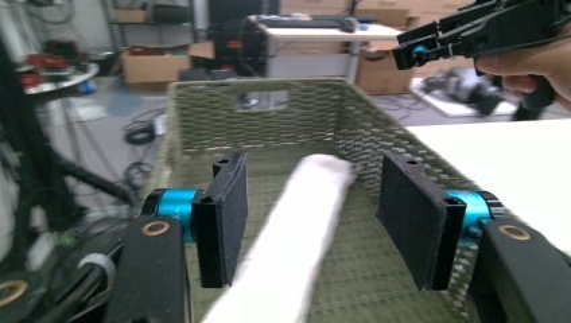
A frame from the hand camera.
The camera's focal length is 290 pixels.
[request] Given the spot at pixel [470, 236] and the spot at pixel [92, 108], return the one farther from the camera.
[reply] the spot at pixel [92, 108]
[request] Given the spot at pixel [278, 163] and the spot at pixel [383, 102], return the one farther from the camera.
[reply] the spot at pixel [383, 102]
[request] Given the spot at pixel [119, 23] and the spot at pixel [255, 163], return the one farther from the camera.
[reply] the spot at pixel [119, 23]
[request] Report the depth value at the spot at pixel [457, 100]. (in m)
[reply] ~2.43 metres
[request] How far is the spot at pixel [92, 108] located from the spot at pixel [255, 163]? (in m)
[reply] ~2.19 metres
